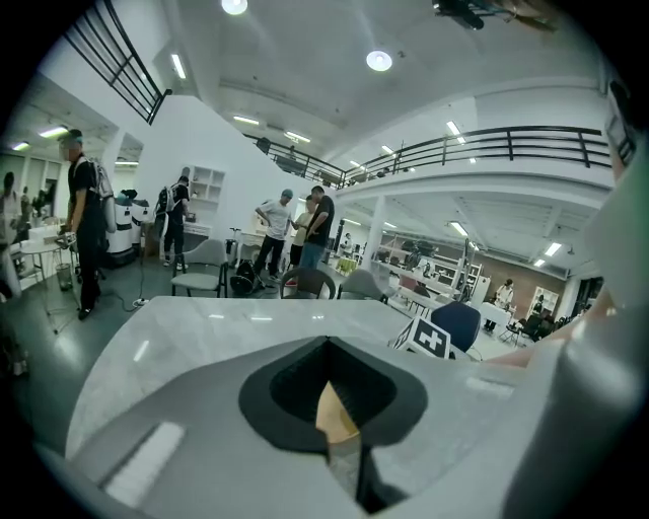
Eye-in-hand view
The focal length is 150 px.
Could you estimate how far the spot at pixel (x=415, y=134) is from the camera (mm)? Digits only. 3741
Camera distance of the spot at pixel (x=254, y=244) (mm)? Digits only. 2876
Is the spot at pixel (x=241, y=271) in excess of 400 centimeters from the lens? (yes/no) No.
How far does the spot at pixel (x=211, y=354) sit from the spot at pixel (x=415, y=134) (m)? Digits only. 6.475
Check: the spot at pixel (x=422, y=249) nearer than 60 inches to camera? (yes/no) No.
